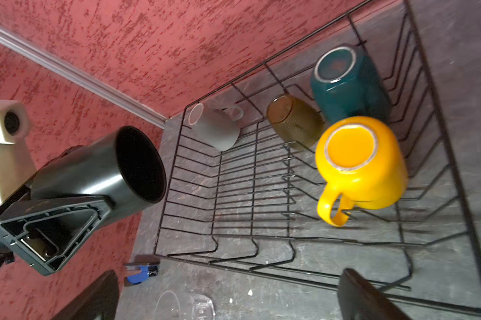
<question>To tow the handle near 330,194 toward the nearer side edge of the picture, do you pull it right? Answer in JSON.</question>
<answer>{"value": "yes"}</answer>
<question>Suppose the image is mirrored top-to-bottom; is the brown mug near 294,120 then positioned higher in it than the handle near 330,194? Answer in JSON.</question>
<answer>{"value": "no"}</answer>
